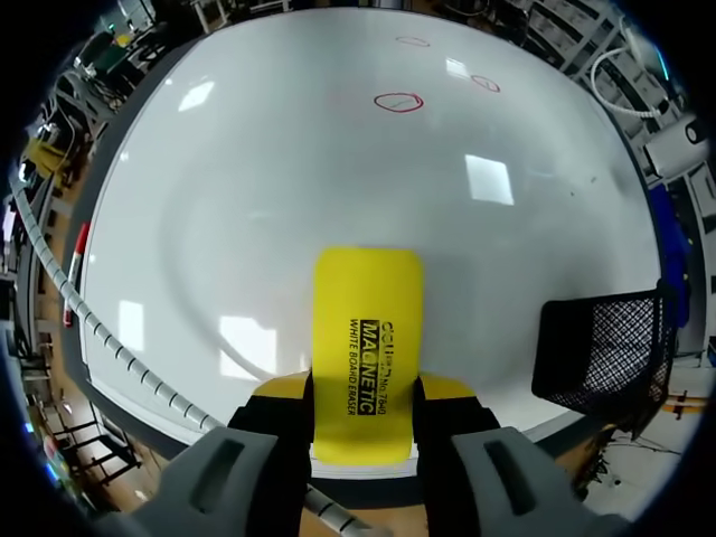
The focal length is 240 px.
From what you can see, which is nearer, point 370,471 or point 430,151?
point 370,471

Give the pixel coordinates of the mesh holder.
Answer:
(604, 346)

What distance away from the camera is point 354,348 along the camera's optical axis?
0.307 feet

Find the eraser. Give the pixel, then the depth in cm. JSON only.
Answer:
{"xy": [367, 324], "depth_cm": 9.5}

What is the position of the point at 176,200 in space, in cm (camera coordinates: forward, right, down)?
(13.2, -14.4, -5.6)

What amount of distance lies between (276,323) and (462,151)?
17.3 centimetres

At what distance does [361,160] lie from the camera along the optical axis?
0.142 metres

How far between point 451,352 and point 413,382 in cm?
4.5

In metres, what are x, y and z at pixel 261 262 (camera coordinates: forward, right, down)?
(0.129, -0.060, -0.007)

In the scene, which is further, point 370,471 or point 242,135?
point 242,135

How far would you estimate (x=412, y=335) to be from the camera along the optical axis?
3.78 inches

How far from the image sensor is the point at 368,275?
0.098 meters

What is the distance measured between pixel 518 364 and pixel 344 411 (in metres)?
0.120

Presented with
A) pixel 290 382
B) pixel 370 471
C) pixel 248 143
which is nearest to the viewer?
pixel 290 382

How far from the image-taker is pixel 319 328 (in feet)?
0.313

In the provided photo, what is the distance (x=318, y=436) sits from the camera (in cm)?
8.7

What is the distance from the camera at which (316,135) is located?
5.68 inches

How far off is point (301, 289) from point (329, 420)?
2.80 inches

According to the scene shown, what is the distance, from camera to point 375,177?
141mm
